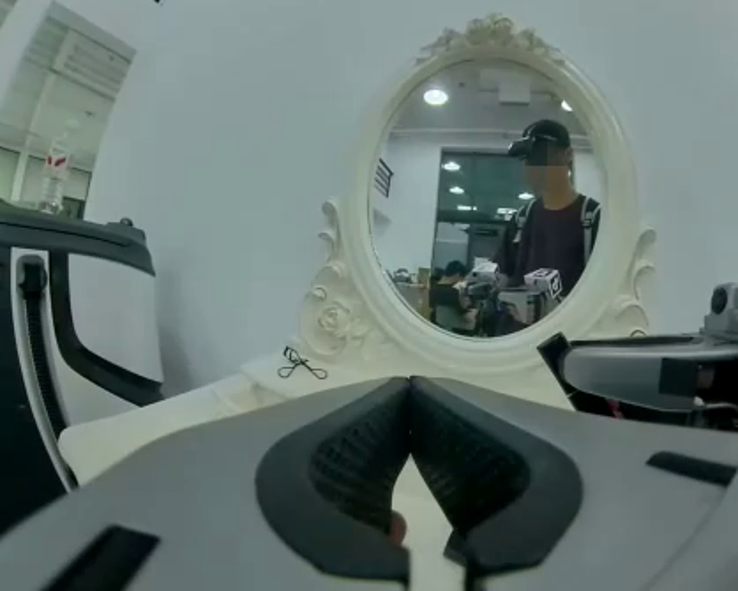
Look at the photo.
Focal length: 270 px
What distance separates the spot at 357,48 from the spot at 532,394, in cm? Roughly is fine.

around 82 cm

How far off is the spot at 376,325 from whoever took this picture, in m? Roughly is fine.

around 0.50 m

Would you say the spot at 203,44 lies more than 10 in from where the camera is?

yes

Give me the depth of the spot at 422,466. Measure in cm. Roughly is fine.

around 10 cm

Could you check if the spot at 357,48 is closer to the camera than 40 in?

yes

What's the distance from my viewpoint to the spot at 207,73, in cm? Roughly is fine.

around 71 cm

